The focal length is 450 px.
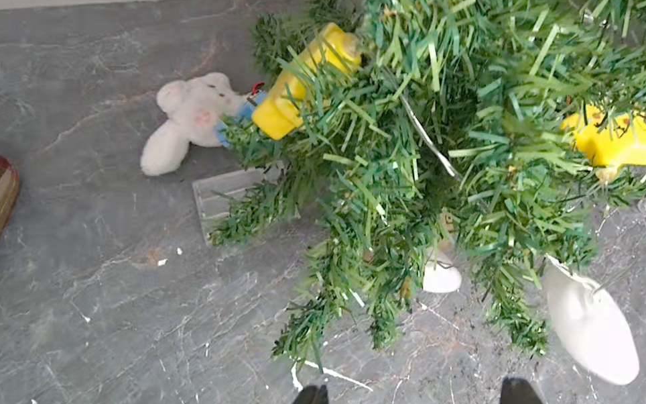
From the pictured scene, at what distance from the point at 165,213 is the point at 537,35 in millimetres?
350

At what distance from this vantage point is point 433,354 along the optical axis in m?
0.386

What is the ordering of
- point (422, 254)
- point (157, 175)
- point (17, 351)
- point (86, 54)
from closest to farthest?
point (422, 254)
point (17, 351)
point (157, 175)
point (86, 54)

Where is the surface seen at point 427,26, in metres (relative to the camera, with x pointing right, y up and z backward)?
(0.032, 0.050, -0.129)

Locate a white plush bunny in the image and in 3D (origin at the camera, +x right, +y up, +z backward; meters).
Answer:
(191, 115), at (-0.108, 0.072, -0.413)

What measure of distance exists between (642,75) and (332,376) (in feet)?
0.994

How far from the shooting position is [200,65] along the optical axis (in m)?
0.481

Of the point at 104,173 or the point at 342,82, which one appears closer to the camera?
the point at 342,82

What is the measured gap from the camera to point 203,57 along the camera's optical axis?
48.6 centimetres

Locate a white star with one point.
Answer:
(595, 323)

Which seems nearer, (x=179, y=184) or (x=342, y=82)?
(x=342, y=82)

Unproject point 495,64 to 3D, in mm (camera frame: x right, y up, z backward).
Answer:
(57, 43, -137)

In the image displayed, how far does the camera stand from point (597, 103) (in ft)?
0.592

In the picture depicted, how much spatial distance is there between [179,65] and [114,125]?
8.2 cm

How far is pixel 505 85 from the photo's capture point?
13.5 centimetres

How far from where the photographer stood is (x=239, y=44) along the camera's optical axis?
497 mm

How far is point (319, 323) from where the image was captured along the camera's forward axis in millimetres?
277

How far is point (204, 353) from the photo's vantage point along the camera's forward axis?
1.245ft

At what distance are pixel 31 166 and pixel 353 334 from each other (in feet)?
0.974
